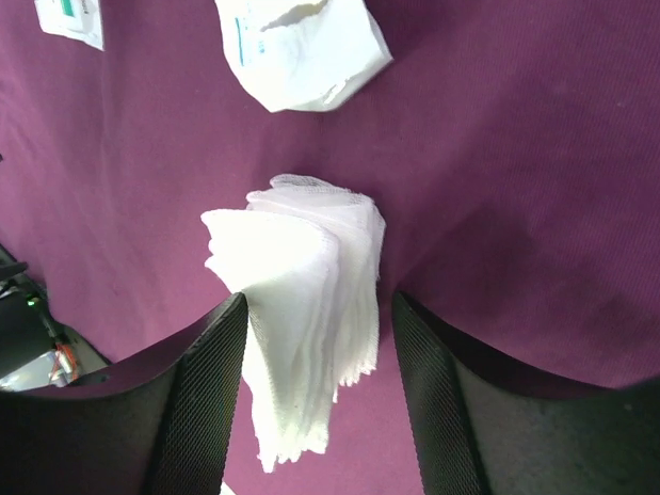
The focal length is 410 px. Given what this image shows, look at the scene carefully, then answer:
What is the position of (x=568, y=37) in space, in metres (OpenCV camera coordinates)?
(0.052, -0.046, 0.090)

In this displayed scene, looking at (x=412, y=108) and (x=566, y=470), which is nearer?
(x=566, y=470)

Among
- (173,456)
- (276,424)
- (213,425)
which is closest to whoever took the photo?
(173,456)

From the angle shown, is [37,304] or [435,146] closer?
[435,146]

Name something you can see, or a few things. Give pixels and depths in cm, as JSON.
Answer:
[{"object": "crumpled white pouch", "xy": [296, 43], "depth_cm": 10.6}]

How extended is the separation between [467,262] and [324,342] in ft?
0.17

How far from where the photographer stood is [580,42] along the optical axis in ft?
0.29

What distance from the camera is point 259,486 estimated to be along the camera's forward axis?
11.13 inches

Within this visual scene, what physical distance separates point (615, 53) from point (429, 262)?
0.07 meters

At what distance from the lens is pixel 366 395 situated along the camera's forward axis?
0.18 metres

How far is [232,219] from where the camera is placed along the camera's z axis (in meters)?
0.14

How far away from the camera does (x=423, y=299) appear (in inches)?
5.54

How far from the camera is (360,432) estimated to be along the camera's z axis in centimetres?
19.3

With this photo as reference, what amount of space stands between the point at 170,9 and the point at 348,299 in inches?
4.84

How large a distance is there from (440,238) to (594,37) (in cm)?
6.2

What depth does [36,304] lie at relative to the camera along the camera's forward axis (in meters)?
0.35

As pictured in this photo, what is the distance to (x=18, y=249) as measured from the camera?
360 mm

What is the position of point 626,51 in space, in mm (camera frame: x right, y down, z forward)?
(62, -41, 85)
